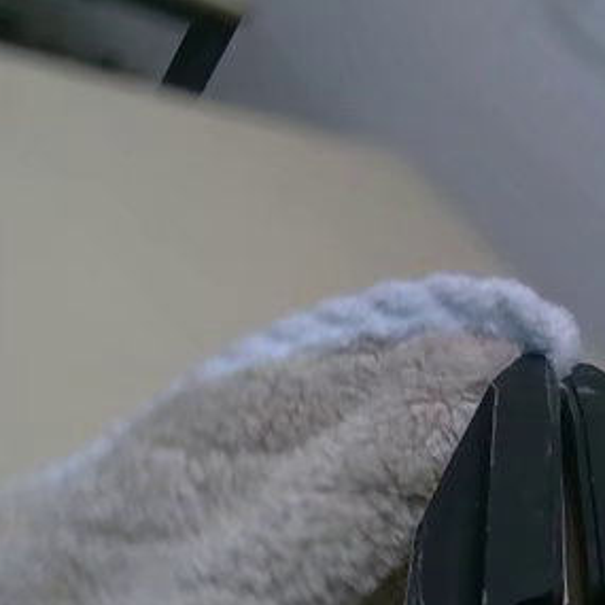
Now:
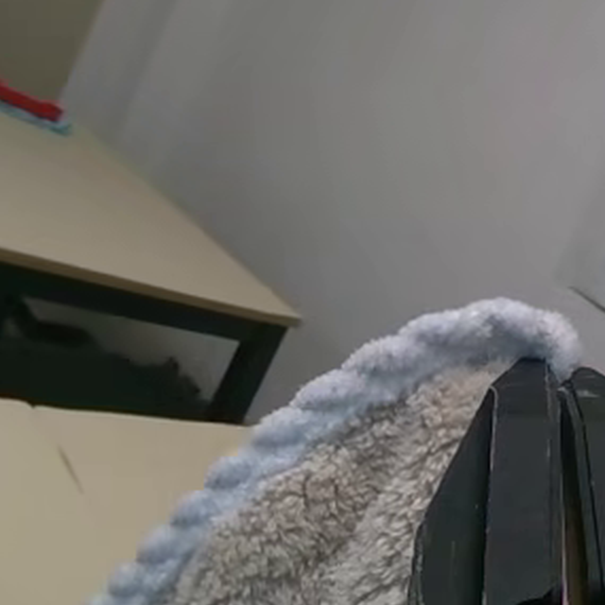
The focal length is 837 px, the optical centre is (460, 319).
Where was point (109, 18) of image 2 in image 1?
out of view
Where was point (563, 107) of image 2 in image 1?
out of view
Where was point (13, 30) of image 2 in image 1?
out of view
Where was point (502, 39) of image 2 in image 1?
out of view
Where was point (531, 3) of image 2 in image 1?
out of view
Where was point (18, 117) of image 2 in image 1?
out of view
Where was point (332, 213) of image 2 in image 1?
out of view
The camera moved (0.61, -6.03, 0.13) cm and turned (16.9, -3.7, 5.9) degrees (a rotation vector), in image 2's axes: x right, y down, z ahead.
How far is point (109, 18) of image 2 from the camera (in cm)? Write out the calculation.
Match in image 1: out of view, so can't triangulate
Estimated depth ≈ 234.5 cm
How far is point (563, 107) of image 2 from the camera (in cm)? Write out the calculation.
Match in image 1: out of view, so can't triangulate
Estimated depth ≈ 166.0 cm
